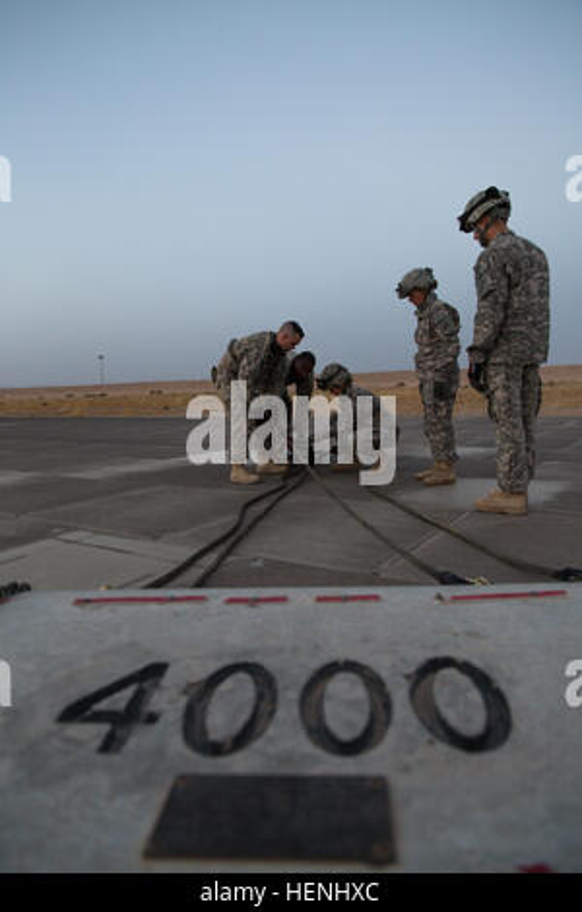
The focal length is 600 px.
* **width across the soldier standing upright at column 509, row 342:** 1.5 ft
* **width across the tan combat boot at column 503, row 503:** 0.4 ft
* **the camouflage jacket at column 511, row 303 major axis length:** 2.4 ft
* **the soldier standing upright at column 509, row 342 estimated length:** 6.0 ft
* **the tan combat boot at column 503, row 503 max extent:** 1.0 ft
